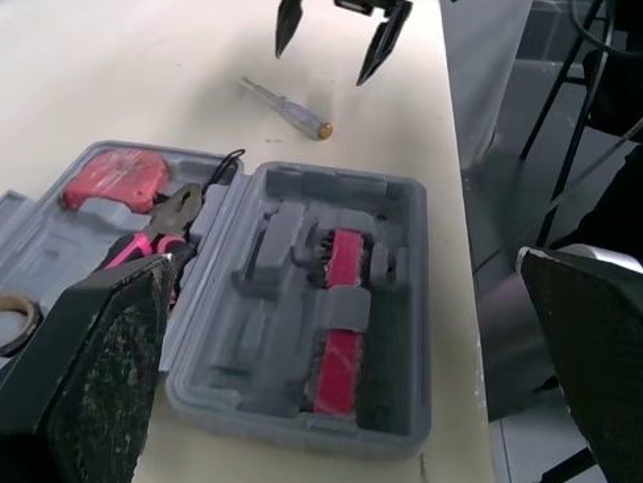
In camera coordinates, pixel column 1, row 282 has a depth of two hundred sixty-two millimetres.
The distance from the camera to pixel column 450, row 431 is two hundred thirty-two millimetres.
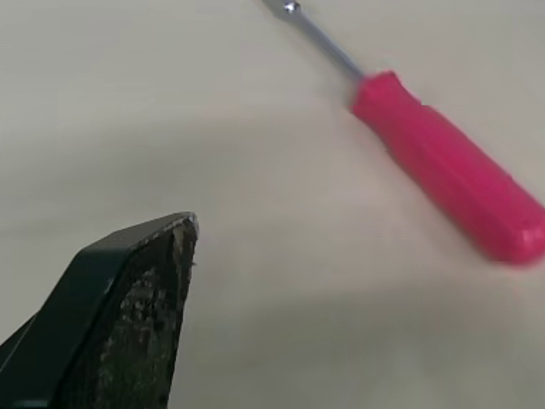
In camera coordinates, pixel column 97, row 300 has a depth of sixty-eight millimetres.
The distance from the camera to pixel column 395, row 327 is one hundred thirty-eight millimetres.
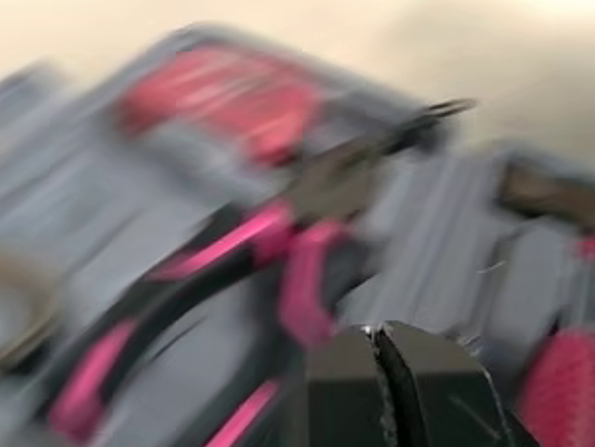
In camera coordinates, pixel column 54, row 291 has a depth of one hundred eighty-two millimetres.
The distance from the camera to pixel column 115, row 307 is one hundred seventy-eight millimetres.
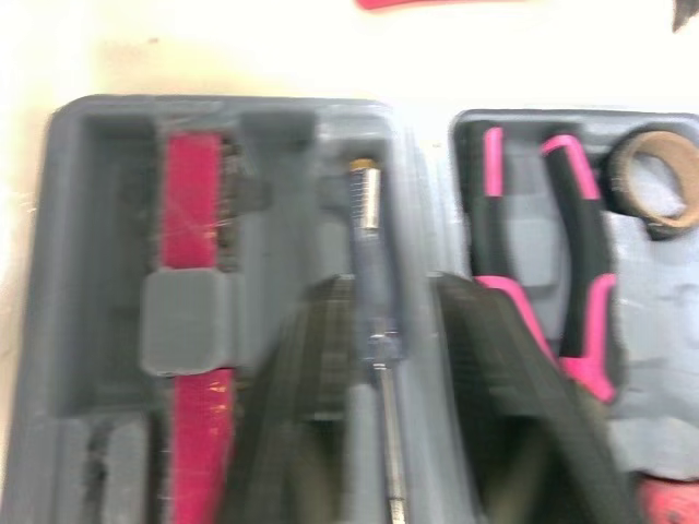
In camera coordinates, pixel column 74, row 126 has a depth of one hundred thirty millimetres.
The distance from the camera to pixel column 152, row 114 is one hundred thirty-three millimetres.
